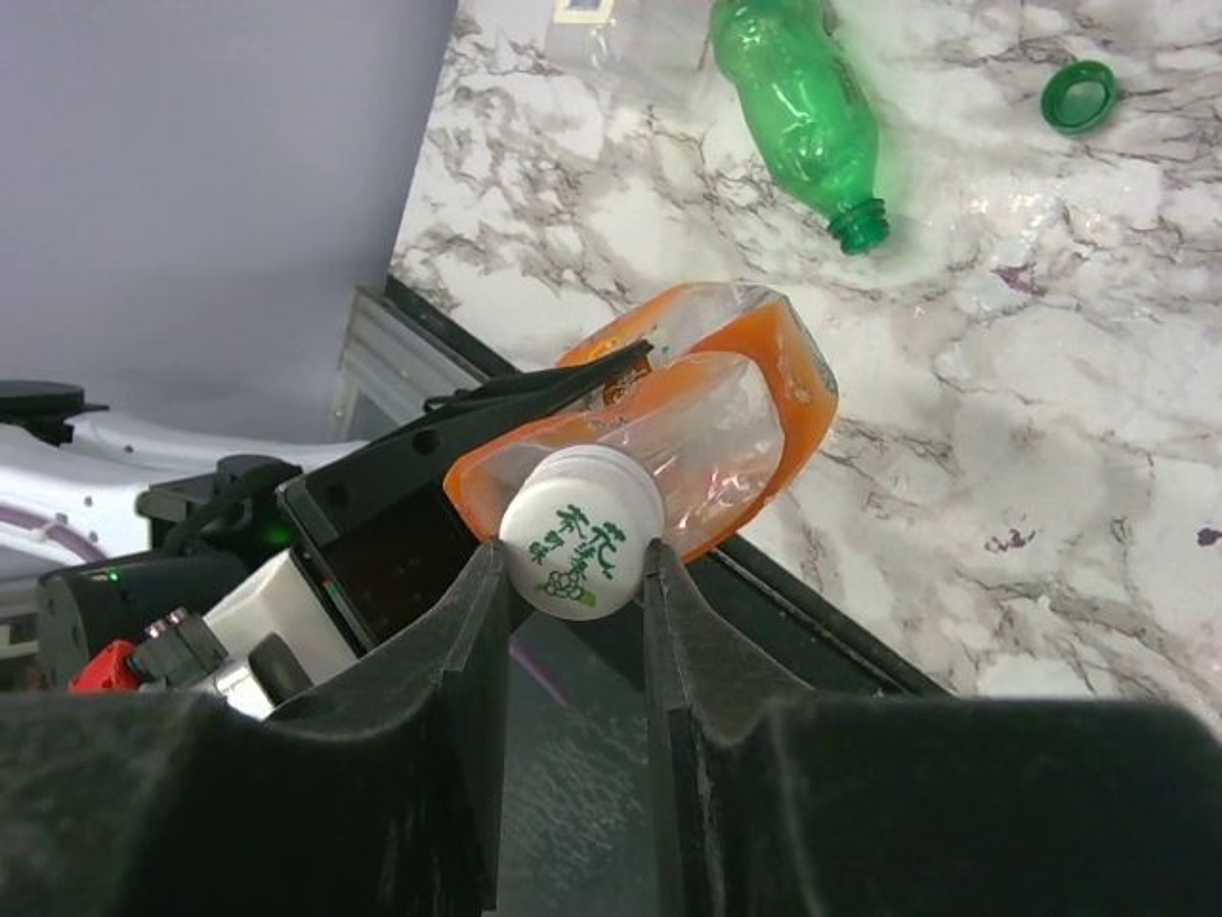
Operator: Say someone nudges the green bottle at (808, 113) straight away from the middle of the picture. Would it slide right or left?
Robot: right
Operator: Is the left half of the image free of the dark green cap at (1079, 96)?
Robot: yes
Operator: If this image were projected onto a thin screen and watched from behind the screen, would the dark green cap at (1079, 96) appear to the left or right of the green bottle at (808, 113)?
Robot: left
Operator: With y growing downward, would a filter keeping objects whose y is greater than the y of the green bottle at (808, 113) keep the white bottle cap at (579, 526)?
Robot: yes
